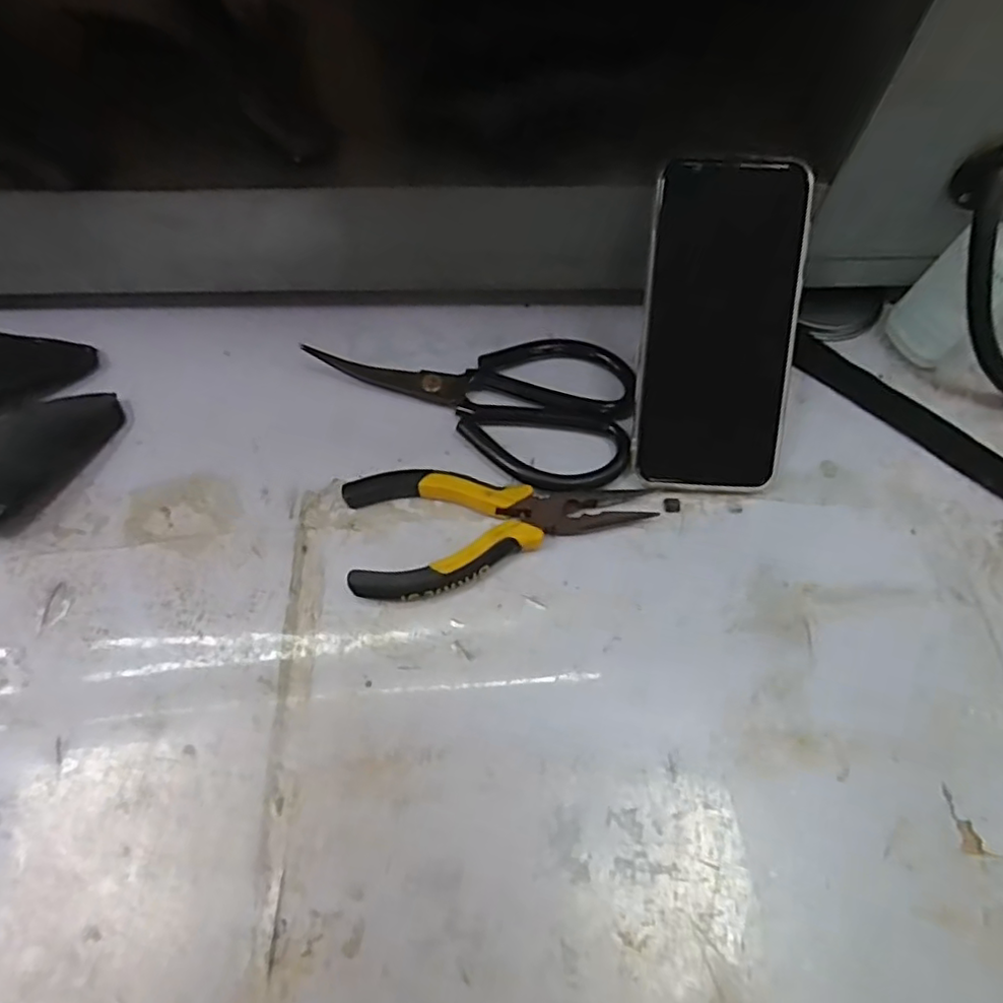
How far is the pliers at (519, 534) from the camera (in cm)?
33.4
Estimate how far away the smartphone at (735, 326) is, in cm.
33.3
